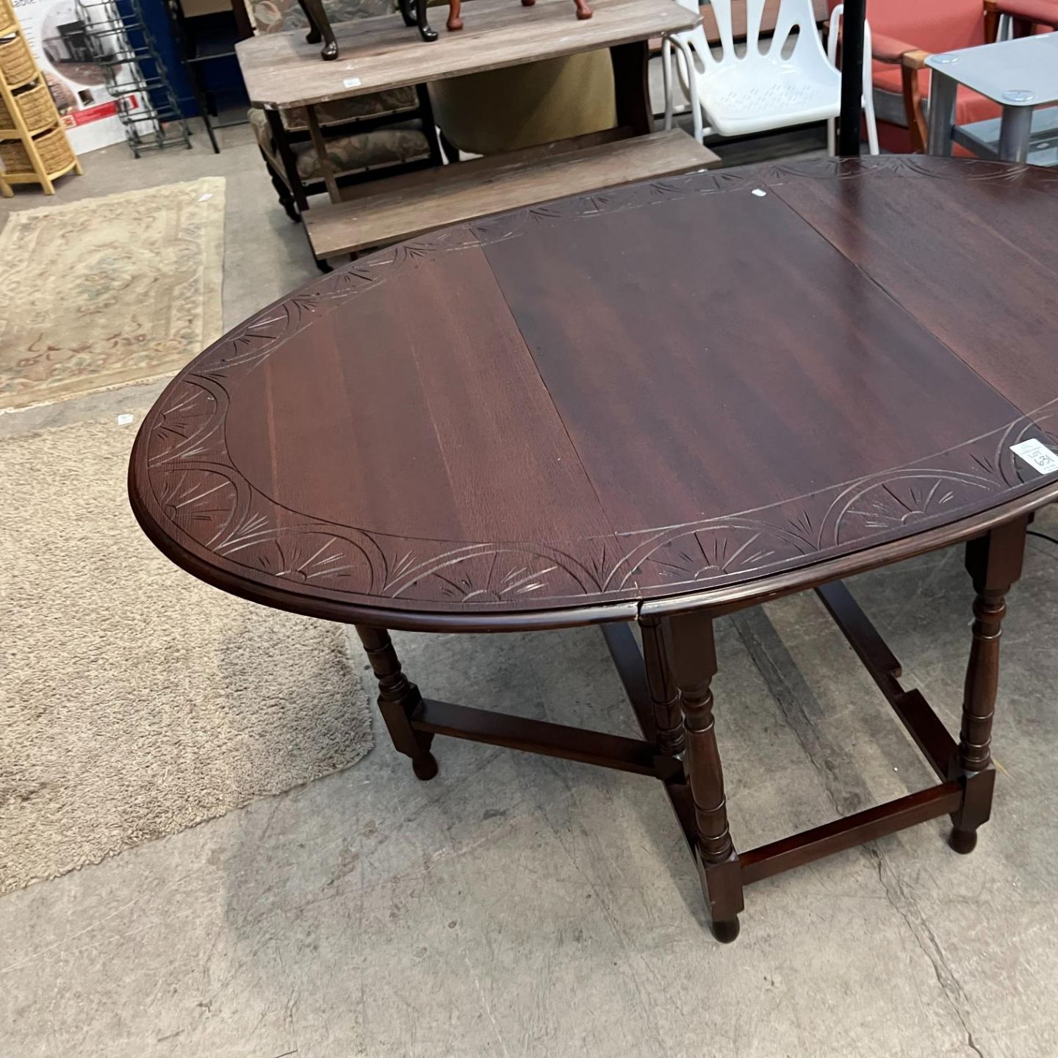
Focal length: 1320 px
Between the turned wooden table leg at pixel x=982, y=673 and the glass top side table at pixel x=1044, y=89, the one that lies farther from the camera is the glass top side table.
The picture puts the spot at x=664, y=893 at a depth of 7.2 ft.
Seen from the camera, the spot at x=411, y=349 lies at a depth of 6.9 ft.
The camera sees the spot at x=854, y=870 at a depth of 7.2 ft.
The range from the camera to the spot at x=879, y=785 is 7.7 ft.
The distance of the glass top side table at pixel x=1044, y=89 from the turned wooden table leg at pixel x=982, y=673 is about 4.8 ft.
